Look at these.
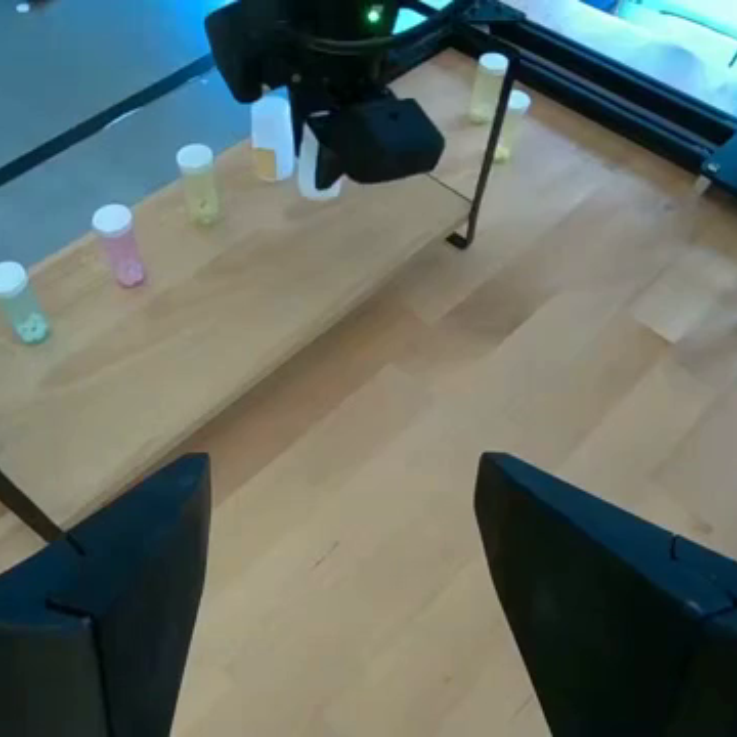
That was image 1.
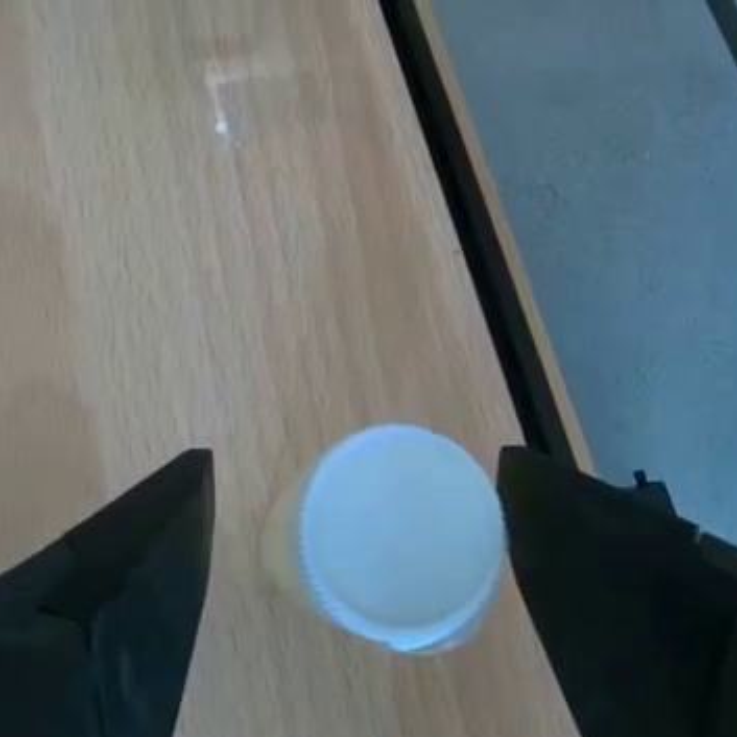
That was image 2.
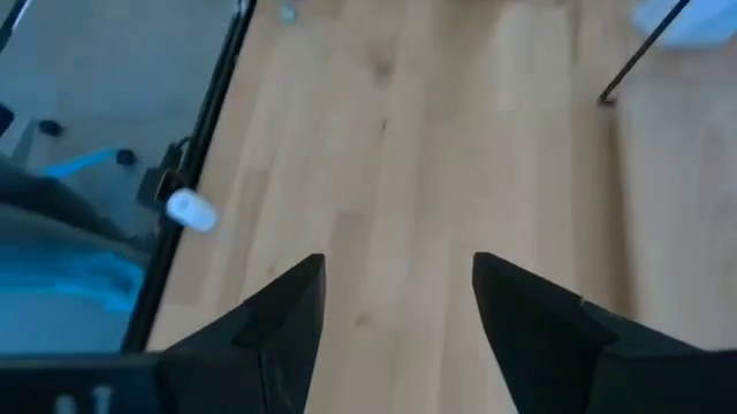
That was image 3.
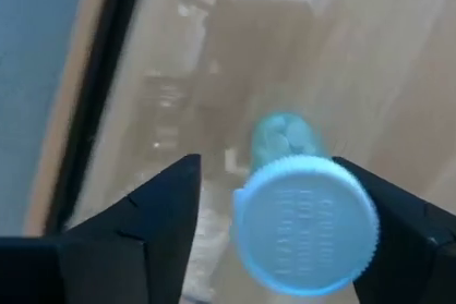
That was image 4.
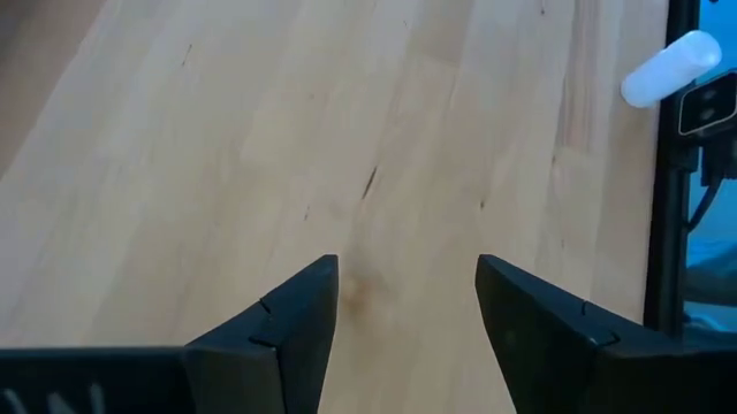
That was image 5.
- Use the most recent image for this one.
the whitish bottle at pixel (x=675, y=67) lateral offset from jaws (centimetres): 22.3 right
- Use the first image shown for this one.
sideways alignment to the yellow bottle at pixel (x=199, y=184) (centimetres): 7.3 left
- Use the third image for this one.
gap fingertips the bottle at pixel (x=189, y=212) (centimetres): 37.8
